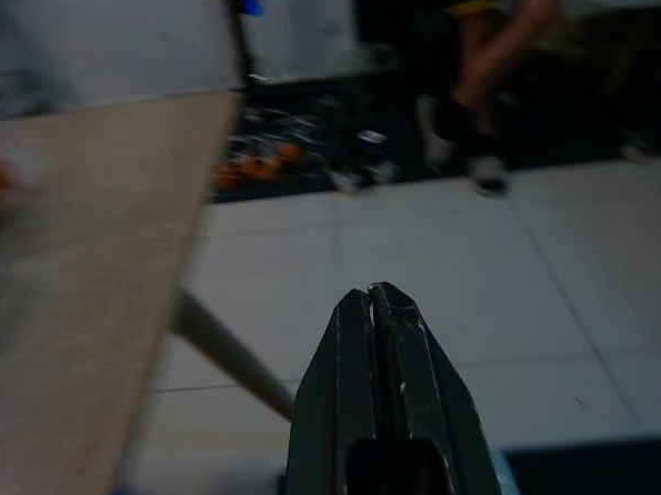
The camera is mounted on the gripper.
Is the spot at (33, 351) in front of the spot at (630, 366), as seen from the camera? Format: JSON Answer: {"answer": true}
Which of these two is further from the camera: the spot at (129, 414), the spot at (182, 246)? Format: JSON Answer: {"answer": "spot at (182, 246)"}
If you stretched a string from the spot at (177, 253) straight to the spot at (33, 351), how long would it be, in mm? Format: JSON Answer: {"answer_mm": 93}
